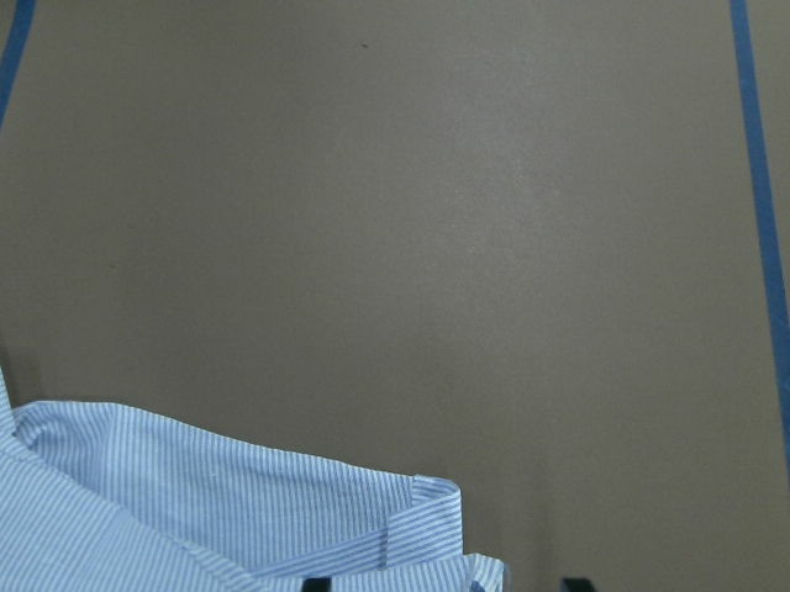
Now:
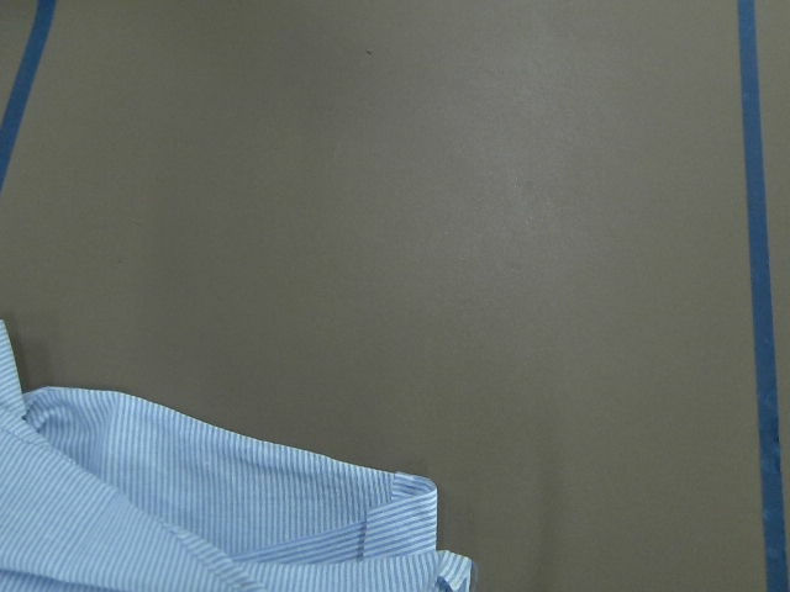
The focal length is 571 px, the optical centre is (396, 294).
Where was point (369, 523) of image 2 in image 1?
[391, 530]
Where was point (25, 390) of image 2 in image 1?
[14, 405]
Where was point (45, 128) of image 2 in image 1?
[27, 130]
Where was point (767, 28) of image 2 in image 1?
[759, 15]
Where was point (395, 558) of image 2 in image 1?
[422, 564]
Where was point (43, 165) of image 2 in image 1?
[27, 169]
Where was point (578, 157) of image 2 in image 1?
[582, 145]
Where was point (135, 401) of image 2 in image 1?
[133, 412]
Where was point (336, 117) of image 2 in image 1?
[334, 112]
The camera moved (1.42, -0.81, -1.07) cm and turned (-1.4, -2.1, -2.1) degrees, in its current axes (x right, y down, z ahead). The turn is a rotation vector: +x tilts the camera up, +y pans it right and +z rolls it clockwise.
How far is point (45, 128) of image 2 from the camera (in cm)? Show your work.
In image 1: (27, 130)
Lens distortion: small
Without the rotation = (27, 130) rotated by (1.4, 2.1, 2.1) degrees = (60, 106)
Shift in y = 106 - 128 = -22 px
Pixels from centre = 106 - 294 = -188 px
Depth = (focal length * move down - pixels from centre * move ahead) / shift = (571 * (-0.81) - (-188) * (-1.07)) / (-22) = (-462.51 - 201.16) / (-22) = -663.67 / (-22) = 30.2 cm
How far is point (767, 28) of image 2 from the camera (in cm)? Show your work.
In image 1: (759, 15)
Lens distortion: small
Without the rotation = (759, 15) rotated by (1.4, 2.1, 2.1) degrees = (805, 5)
Shift in x = 805 - 767 = 38 px
Pixels from centre = 805 - 396 = 409 px
Depth = (focal length * move right - pixels from centre * move ahead) / shift = (571 * 1.42 - 409 * (-1.07)) / 38 = (810.82 - (-437.63)) / 38 = 1248.45 / 38 = 32.9 cm
